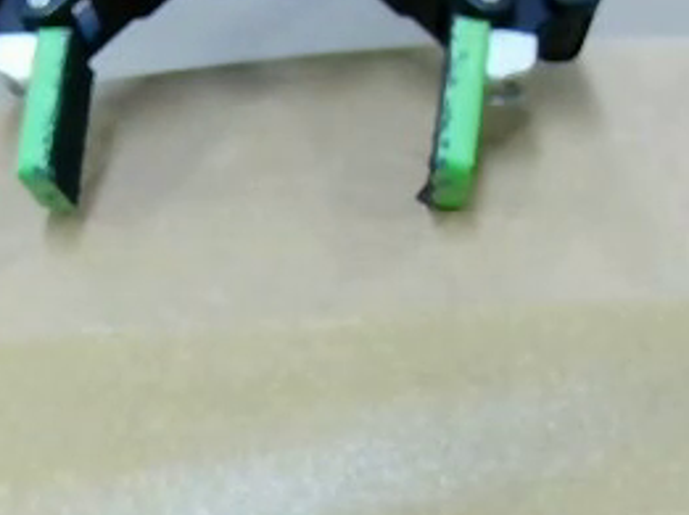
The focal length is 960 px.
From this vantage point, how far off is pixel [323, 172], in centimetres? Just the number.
21.5

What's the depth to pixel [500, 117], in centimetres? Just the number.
22.7

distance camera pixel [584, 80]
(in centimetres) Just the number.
23.9

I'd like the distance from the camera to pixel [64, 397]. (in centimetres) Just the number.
17.5

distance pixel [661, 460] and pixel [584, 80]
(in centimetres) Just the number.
11.3

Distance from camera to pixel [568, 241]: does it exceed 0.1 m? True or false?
true

